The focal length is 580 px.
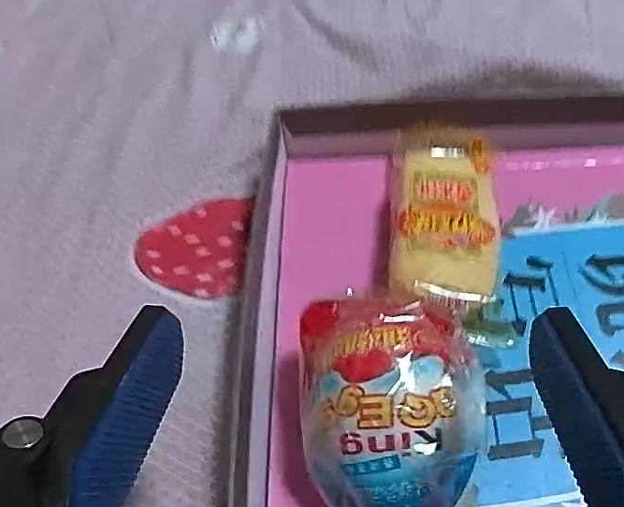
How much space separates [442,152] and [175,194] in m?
0.123

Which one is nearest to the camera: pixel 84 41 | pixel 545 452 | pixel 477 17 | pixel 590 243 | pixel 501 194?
pixel 545 452

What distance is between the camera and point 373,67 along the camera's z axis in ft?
0.987

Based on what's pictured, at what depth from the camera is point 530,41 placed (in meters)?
0.304

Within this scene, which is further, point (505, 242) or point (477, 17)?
point (477, 17)

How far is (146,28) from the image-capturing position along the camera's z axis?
0.351m

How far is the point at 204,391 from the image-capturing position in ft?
0.678

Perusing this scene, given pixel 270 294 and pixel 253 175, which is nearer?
pixel 270 294

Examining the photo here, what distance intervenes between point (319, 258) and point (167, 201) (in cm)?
7.9

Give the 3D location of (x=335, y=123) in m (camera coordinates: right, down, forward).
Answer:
(0.010, -0.058, 0.257)

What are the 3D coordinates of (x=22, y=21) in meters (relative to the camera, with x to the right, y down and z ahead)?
(-0.226, -0.167, 0.377)

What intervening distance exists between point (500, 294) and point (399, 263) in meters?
0.048

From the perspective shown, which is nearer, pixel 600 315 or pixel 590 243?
pixel 600 315

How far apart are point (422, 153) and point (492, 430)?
11.5 centimetres

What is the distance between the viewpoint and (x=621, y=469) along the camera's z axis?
0.070 m

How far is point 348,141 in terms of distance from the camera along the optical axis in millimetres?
261

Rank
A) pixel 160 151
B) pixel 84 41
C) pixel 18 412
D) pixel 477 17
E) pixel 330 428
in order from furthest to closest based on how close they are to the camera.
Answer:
pixel 84 41
pixel 477 17
pixel 160 151
pixel 18 412
pixel 330 428

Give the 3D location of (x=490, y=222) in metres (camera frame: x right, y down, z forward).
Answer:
(0.068, -0.011, 0.214)

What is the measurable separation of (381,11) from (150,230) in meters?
0.199

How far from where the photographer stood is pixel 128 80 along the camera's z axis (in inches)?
12.54

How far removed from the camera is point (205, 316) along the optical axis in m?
0.227

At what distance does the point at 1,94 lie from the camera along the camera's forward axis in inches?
12.68

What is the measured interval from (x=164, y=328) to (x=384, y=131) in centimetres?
17.3
